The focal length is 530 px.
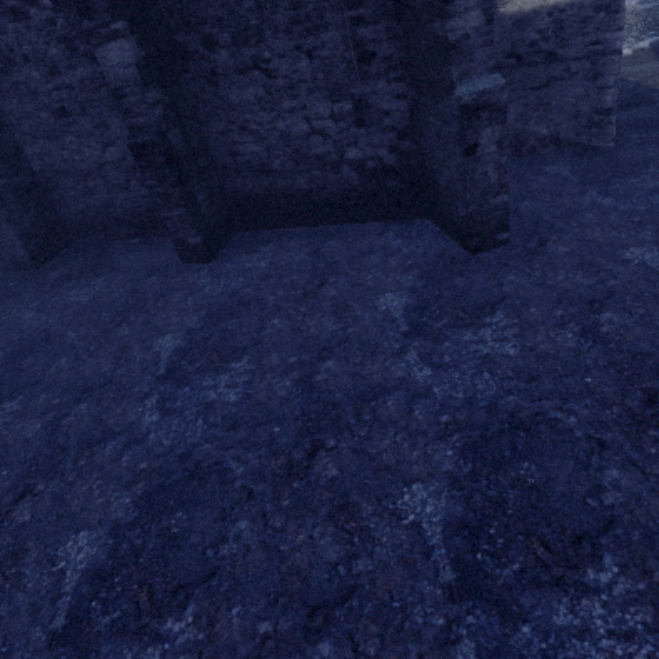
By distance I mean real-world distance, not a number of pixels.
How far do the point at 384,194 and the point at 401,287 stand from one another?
7.66 ft

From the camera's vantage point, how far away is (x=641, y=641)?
3.48 meters

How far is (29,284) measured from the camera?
10.9 m

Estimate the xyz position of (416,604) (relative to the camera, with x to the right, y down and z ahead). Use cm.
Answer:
(66, 210, 402)

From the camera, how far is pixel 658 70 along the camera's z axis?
42.1ft

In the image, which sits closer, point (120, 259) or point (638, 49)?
point (120, 259)

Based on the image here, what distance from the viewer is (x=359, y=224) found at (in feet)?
31.7

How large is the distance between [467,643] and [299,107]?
25.6 feet

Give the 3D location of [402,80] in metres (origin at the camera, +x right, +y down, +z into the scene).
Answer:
(1.11, -3.71, 8.01)

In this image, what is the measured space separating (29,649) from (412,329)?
502cm

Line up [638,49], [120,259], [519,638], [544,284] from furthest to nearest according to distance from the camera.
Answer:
[638,49] → [120,259] → [544,284] → [519,638]

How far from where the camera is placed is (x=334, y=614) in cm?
411

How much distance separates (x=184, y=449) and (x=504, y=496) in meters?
3.43

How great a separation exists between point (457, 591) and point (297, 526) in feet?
4.96

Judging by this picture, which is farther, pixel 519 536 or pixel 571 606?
pixel 519 536

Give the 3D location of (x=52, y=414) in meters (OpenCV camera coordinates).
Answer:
(-3.63, 1.13, 7.09)

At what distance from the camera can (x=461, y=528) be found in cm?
444

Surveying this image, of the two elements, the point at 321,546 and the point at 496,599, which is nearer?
the point at 496,599

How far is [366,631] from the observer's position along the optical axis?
3.95 meters

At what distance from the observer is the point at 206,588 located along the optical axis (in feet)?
14.9

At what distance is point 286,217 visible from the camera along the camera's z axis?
10.1 meters

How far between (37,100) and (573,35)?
31.8 ft

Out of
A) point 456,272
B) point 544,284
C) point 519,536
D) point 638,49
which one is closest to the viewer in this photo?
point 519,536
